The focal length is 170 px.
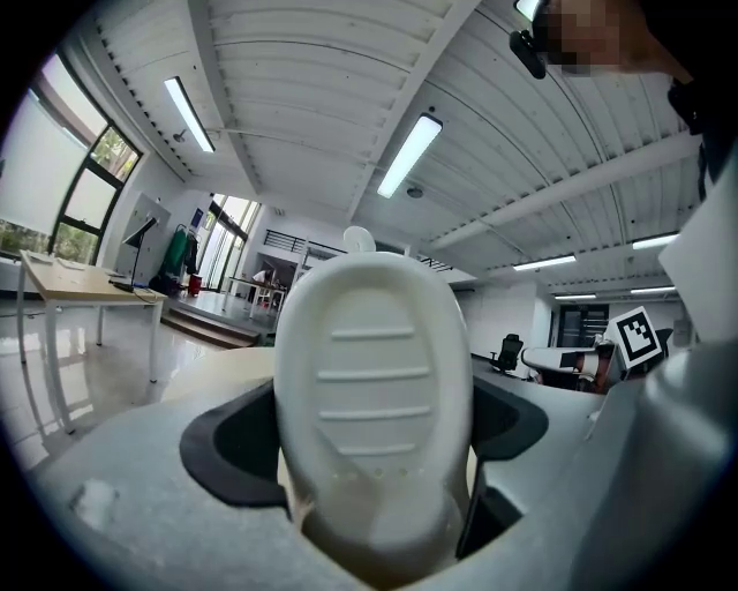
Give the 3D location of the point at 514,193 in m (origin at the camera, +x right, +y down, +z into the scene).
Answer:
(1.811, -1.229, 1.637)

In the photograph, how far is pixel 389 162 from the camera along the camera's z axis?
6.000ft

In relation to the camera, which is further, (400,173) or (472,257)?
(472,257)

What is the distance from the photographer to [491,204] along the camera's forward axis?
200.7cm

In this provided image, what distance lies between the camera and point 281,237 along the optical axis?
5488 millimetres

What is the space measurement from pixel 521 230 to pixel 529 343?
307.2 cm

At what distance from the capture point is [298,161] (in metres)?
1.99

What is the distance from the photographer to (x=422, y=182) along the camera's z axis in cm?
203.4

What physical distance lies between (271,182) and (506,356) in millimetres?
5842

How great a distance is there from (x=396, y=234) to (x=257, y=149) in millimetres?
2803

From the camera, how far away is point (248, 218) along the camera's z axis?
5.19m

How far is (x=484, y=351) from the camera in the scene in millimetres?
4579

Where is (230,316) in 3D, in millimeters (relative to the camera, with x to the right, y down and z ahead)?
(-2632, 487, 2713)

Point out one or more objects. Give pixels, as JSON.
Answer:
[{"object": "soap dish", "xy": [371, 398]}]

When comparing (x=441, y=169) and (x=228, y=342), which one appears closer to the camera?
(x=441, y=169)

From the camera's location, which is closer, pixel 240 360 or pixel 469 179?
pixel 240 360

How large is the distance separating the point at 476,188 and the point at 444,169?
523mm

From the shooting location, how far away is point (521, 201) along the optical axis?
1.64 metres
